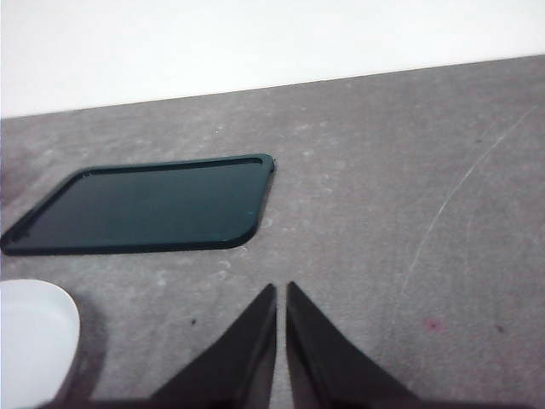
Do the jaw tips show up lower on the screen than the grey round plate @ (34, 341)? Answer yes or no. No.
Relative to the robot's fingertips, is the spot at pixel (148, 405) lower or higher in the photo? Lower.
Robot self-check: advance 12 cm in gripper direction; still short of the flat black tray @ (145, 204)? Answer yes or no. Yes.
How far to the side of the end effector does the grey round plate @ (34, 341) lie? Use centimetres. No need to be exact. 18 cm left.
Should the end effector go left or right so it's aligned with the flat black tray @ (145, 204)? Left.
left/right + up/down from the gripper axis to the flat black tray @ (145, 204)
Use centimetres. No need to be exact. 14 cm left and 8 cm down.
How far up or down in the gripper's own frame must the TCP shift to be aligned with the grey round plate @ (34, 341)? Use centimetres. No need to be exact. 12 cm down.
